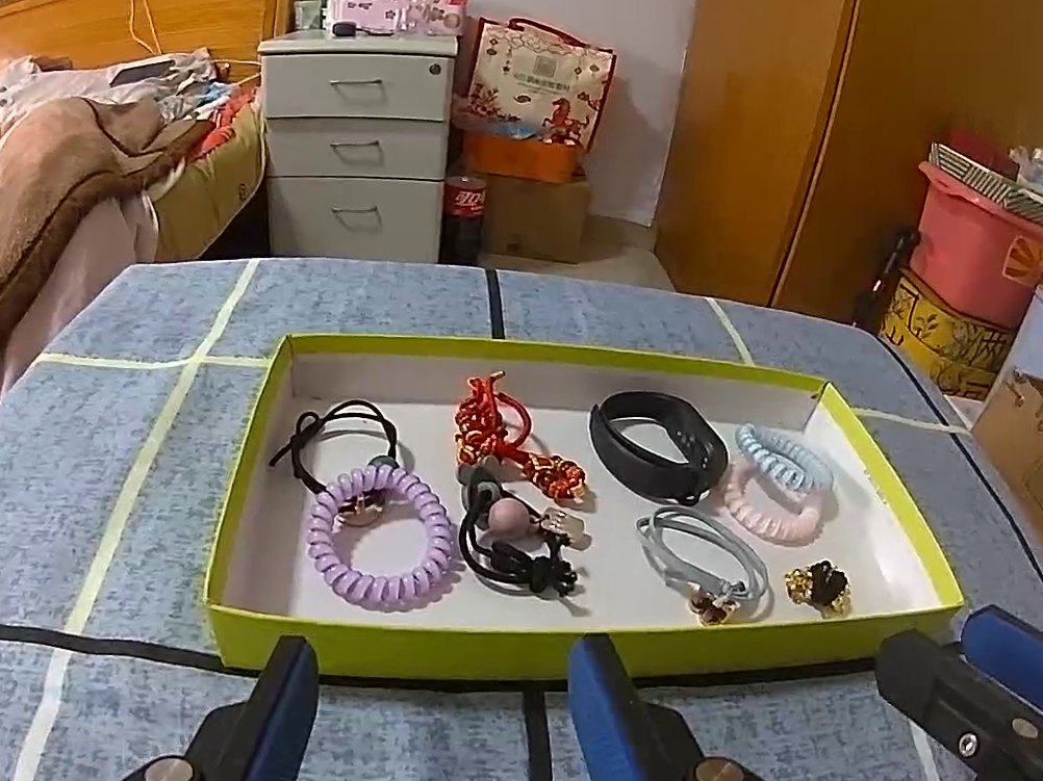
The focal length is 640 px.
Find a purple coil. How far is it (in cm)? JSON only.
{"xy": [383, 594], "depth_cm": 21.0}
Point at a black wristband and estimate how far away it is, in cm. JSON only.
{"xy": [643, 471], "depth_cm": 25.3}
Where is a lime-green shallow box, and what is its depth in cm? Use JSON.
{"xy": [476, 631], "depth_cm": 17.2}
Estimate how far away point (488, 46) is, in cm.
127.3
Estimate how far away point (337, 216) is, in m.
1.30
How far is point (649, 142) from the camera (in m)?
1.54
